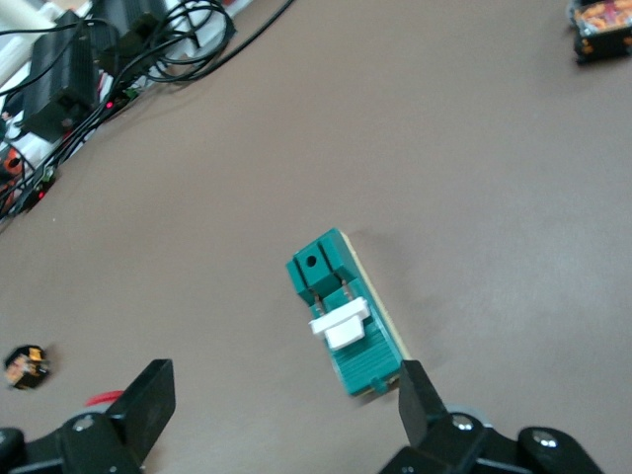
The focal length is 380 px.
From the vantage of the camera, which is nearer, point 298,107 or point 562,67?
point 562,67

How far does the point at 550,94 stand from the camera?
28.1cm

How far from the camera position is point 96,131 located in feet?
1.989

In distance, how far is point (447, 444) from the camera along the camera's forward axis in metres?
0.097

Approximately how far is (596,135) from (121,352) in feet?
1.524

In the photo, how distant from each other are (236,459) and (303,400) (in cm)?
7.5

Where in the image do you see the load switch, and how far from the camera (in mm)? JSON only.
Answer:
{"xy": [346, 311], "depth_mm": 248}

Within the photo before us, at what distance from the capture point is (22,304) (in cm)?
53.4

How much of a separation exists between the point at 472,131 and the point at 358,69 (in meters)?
0.144

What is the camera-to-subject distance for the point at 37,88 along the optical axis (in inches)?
25.53

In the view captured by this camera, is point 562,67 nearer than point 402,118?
Yes

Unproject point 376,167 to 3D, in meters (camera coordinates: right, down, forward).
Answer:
(0.050, -0.064, 0.333)

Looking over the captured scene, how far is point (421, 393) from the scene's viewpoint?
122mm

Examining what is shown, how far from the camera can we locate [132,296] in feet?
1.402

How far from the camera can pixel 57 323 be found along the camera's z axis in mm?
478

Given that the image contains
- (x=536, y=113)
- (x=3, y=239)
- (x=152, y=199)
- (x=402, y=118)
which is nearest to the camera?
(x=536, y=113)

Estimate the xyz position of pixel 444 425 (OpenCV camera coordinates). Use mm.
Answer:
(35, 51, 105)

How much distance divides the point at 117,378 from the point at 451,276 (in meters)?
0.349
